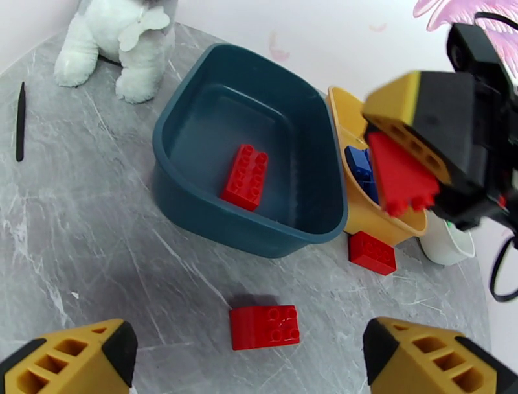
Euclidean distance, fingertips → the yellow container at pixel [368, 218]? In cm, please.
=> around 21.3 cm
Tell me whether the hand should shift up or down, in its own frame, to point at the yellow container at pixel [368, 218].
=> down
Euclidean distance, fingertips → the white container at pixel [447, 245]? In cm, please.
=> around 39.5 cm
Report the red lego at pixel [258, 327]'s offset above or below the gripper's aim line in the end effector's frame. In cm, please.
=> down by 7.5 cm
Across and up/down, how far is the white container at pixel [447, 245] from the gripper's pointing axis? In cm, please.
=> right by 30.8 cm / down by 13.0 cm
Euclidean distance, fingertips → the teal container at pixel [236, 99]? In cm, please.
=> around 30.7 cm
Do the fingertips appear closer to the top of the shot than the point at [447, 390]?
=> yes
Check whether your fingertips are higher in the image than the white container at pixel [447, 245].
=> no
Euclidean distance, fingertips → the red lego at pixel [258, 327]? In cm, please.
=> around 9.6 cm
